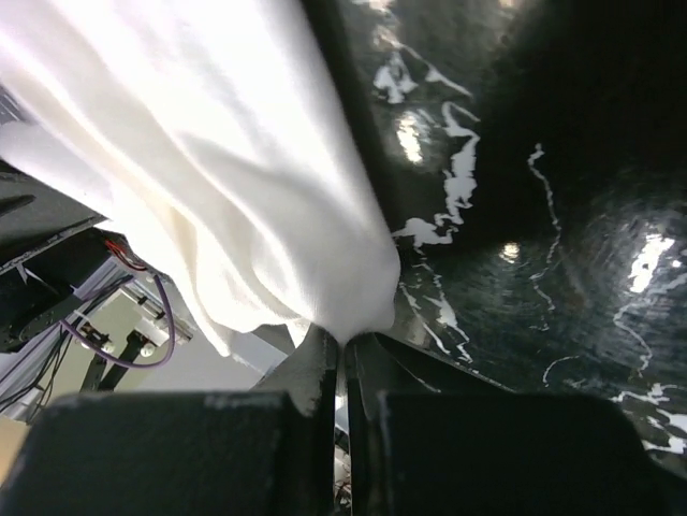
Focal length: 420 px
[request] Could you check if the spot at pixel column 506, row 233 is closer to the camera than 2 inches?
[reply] no
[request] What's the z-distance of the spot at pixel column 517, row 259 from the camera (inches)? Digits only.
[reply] 3.6
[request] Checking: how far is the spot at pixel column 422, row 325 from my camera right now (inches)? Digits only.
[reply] 6.0
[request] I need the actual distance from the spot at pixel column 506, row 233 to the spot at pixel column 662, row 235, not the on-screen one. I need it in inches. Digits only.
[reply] 1.1
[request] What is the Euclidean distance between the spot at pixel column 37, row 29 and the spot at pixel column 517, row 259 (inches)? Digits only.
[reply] 4.5
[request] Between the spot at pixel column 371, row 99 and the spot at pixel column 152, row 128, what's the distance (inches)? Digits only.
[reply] 2.2
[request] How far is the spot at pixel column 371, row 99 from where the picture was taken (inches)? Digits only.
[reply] 3.1
